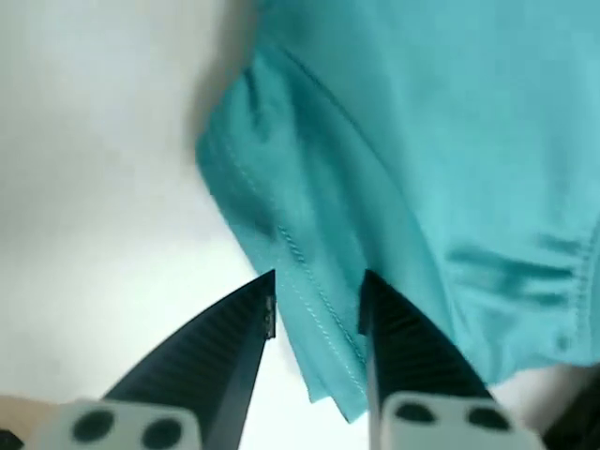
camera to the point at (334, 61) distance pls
approximately 4.9 in
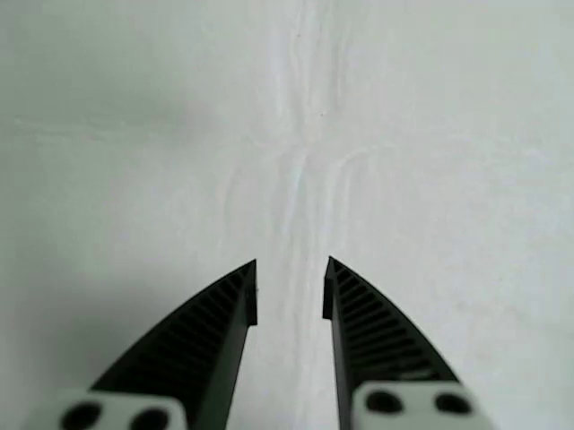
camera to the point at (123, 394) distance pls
approximately 3.1 in
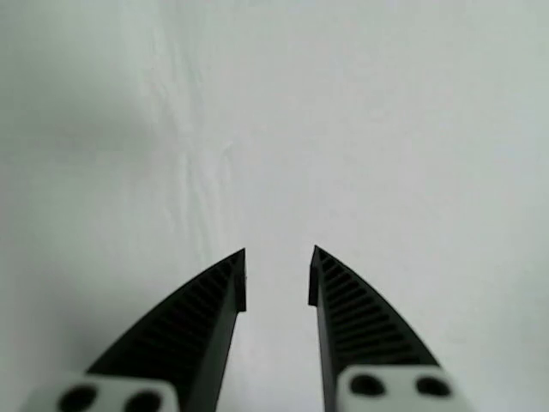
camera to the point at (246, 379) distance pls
approximately 10.4 in
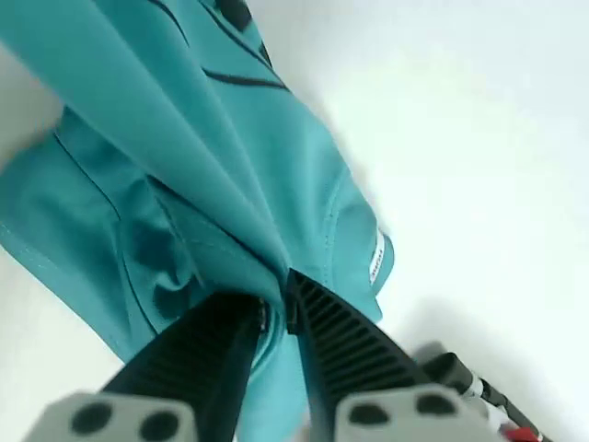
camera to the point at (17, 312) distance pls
approximately 7.6 in
